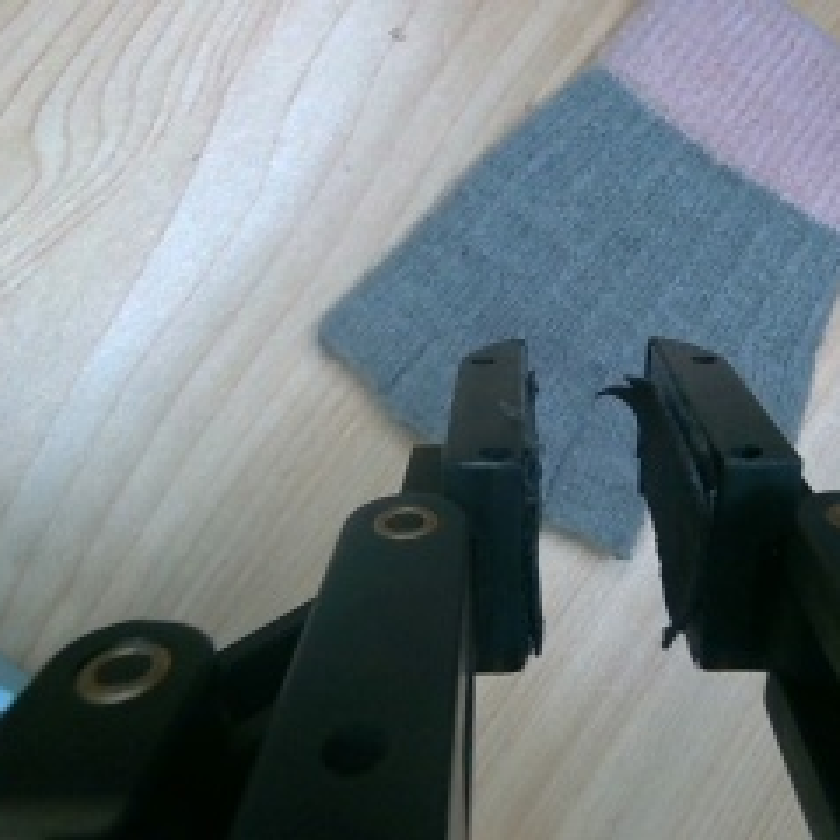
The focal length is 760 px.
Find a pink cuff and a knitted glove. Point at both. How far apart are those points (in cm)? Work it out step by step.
Pink cuff: pixel (799, 113), depth ≈ 19.7 cm
Knitted glove: pixel (656, 218), depth ≈ 19.0 cm
Offset across the image ≈ 4.9 cm
Depth offset = 19.7 - 19.0 = 0.7 cm
Total distance = √(offset across the image² + depth offset²) = √(4.9² + 0.7²) = 4.9 cm
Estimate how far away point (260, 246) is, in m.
0.185
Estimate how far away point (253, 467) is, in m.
0.176
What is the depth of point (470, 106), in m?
0.201
